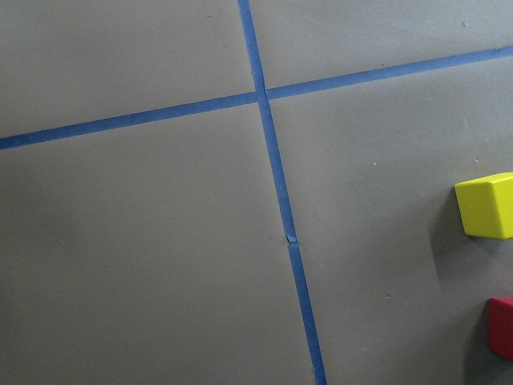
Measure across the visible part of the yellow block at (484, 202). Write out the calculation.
True size: about 5.1 cm
Edges: (484, 177), (484, 237)
Size in pixels = 237 - 177 = 60 px
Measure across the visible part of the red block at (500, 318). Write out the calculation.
True size: about 5.3 cm
Edges: (500, 297), (500, 355)
Size in pixels = 355 - 297 = 58 px
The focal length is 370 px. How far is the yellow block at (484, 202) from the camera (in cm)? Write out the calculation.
Distance from the camera = focal length * true size / size in pixels = 370 * 5.1 / 60 = 31.4 cm
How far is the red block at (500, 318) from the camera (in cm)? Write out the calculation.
Distance from the camera = focal length * true size / size in pixels = 370 * 5.3 / 58 = 33.8 cm
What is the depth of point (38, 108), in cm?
32.1
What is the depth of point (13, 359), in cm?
31.5
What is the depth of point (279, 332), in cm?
33.4
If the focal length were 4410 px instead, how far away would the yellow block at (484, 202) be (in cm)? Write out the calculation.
Distance from the camera = focal length * true size / size in pixels = 4410 * 5.1 / 60 = 374.9 cm
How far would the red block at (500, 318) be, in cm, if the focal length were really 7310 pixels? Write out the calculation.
Distance from the camera = focal length * true size / size in pixels = 7310 * 5.3 / 58 = 668.0 cm
